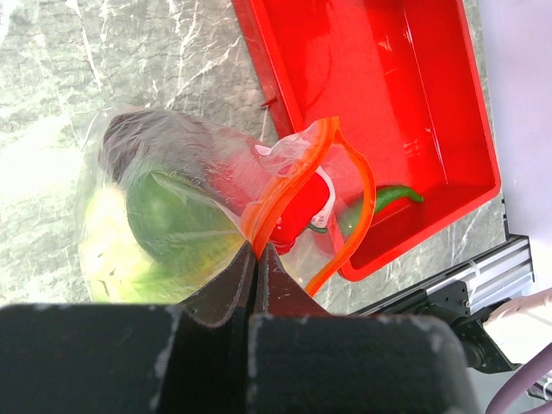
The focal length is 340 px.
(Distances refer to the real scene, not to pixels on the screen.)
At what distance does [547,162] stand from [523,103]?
109 millimetres

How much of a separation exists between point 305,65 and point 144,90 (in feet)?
0.642

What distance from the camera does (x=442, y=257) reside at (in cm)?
54.3

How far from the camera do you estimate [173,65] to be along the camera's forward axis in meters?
0.359

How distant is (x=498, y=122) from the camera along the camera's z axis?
626mm

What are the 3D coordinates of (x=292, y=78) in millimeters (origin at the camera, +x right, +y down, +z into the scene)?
(22, -160, 412)

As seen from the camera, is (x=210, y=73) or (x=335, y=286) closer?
(x=210, y=73)

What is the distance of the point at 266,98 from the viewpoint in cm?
39.1

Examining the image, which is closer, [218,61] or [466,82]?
[218,61]

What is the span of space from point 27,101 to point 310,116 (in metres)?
0.298

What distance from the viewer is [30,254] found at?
31.4 centimetres

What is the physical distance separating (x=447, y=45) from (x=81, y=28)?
426 mm

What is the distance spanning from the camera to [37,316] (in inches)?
1.30

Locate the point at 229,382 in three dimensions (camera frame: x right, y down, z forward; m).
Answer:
(-0.008, 0.031, 0.060)

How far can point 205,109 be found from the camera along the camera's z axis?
0.375 m

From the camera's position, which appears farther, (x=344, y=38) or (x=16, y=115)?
(x=344, y=38)

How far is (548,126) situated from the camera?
55.6 cm

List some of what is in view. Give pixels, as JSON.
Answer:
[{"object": "green-yellow fruit", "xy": [164, 233]}, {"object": "dark purple fruit", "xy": [138, 142]}, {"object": "orange-red zipper", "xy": [297, 177]}, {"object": "red pepper", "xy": [299, 216]}]
